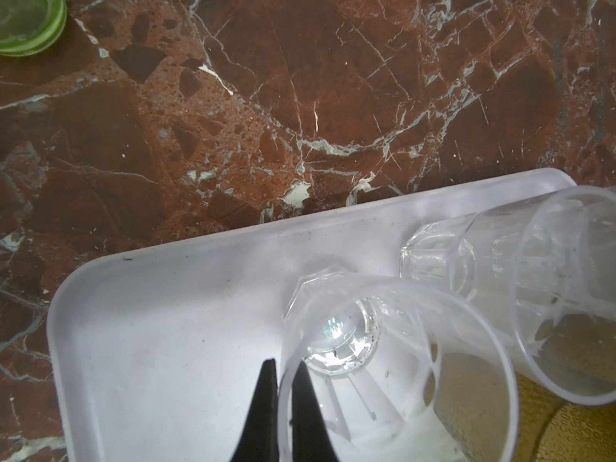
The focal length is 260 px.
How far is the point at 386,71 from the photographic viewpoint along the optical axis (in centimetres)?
20.3

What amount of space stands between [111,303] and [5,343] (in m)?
0.060

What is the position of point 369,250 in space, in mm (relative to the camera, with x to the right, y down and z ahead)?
(44, 13, 189)

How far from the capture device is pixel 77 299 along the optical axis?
140 mm

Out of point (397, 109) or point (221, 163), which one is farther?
point (397, 109)

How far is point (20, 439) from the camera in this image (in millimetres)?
138

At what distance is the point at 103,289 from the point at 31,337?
4.7 cm

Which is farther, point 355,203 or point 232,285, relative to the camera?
point 355,203

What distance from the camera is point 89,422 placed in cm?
14.2

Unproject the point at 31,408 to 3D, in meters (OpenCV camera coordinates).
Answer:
(-0.160, 0.096, 0.140)

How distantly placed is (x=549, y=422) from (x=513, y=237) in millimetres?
80

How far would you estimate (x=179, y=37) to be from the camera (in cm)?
16.7

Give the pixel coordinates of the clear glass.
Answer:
(383, 360)

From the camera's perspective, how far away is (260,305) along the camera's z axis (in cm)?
17.0

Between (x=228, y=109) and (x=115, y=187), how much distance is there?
8.6cm

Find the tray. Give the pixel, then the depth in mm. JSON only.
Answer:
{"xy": [163, 320], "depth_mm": 155}

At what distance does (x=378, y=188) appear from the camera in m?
0.197

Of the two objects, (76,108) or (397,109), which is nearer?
(76,108)

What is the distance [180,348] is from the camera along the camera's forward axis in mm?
157
